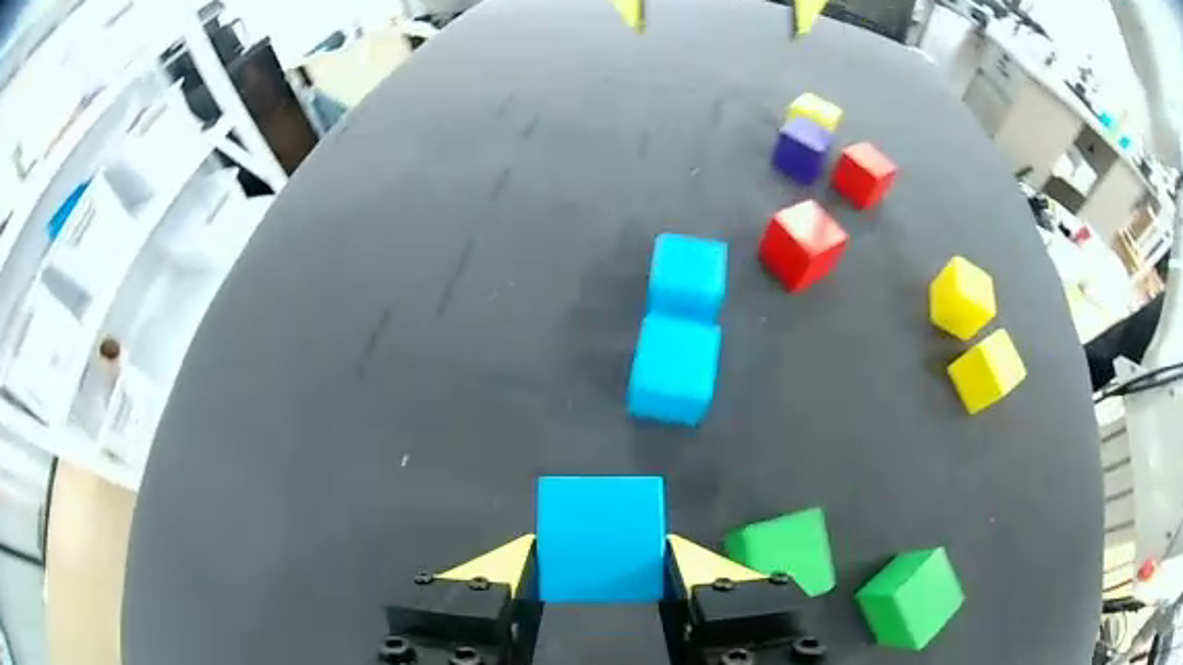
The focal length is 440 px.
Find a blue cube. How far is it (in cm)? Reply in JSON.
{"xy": [601, 527], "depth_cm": 9.8}
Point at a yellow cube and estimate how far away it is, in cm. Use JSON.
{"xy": [974, 376], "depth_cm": 16.4}
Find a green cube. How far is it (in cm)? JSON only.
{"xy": [908, 599], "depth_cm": 11.6}
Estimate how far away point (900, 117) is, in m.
0.293
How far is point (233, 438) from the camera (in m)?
0.186
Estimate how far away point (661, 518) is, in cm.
9.9
